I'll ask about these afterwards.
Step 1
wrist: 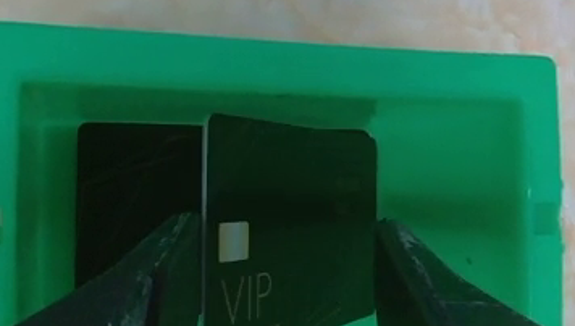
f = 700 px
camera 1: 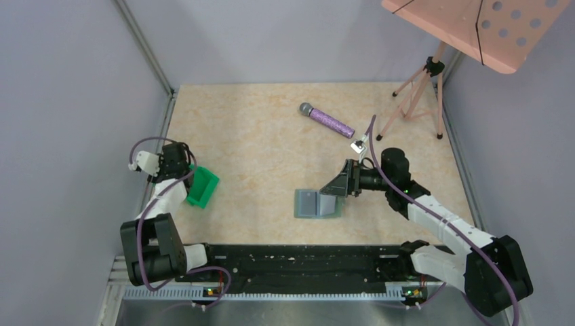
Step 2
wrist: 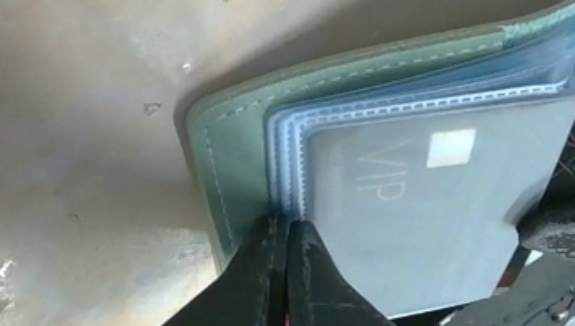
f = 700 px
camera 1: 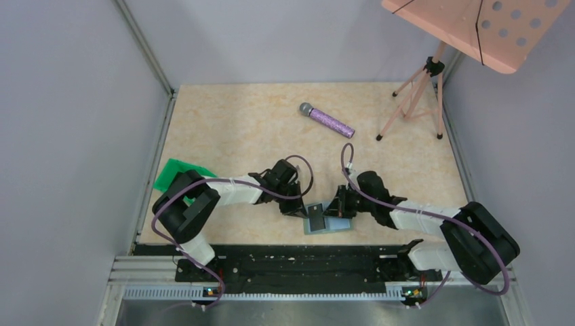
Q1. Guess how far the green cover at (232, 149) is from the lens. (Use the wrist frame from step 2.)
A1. 12.4 centimetres

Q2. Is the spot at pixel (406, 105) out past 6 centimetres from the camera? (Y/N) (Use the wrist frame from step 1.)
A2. Y

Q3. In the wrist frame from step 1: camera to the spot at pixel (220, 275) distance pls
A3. 13.3 centimetres

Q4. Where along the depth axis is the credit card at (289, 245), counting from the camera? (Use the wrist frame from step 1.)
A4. 15.0 centimetres

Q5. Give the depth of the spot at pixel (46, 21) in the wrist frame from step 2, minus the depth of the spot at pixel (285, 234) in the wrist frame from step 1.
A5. -5.8 centimetres

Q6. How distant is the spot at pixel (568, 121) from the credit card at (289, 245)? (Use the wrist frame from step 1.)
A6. 14.1 centimetres

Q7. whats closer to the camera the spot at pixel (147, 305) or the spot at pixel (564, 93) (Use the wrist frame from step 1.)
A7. The spot at pixel (147, 305)

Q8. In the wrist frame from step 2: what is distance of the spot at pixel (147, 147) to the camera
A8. 11.6 centimetres

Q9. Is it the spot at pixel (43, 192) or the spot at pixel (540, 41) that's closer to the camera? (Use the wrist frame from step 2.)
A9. The spot at pixel (43, 192)

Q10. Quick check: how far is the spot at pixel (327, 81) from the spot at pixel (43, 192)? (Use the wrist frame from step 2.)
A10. 5.1 centimetres

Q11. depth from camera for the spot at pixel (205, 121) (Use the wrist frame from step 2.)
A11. 11.7 centimetres

